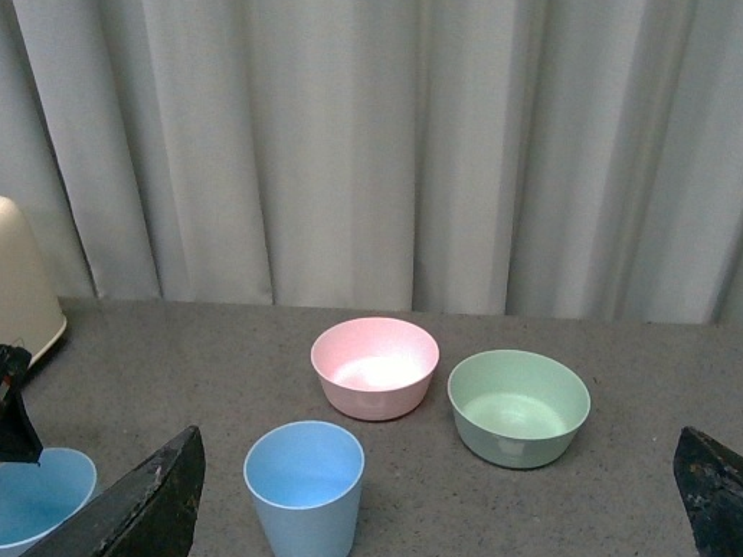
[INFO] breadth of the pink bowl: 11.3 centimetres
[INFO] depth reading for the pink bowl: 58.5 centimetres
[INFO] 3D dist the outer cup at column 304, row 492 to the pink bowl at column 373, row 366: 19.1 centimetres
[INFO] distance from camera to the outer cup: 41.7 centimetres
